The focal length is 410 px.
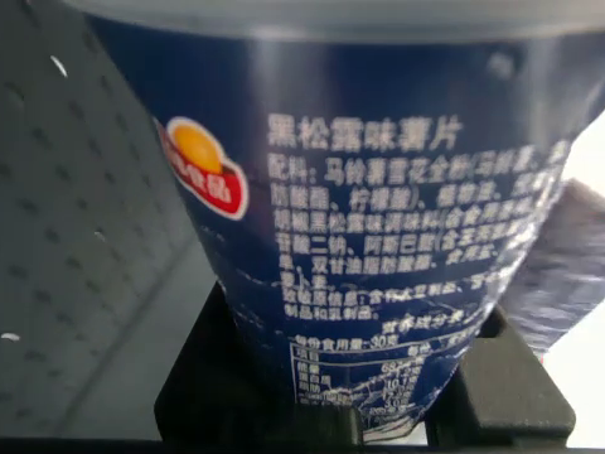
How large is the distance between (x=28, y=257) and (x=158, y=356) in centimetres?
12.9

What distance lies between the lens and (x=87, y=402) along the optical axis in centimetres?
28.3

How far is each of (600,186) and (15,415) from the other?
297mm

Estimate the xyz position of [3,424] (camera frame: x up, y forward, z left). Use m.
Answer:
(-0.105, 0.222, 0.160)

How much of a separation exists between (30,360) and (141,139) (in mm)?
145

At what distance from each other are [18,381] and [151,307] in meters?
0.12

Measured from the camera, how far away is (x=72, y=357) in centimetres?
26.3

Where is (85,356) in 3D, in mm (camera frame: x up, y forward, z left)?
(-84, 273, 142)

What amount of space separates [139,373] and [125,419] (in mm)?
31

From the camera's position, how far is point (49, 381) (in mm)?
247

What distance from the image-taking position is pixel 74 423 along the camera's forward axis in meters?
0.27

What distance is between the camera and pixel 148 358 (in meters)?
0.31

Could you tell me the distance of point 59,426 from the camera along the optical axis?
10.38 inches

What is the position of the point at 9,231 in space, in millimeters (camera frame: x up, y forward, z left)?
(-2, 199, 140)

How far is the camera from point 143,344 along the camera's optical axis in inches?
12.36

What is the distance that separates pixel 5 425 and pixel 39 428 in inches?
1.10

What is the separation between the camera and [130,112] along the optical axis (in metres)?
0.26

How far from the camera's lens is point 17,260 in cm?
20.7
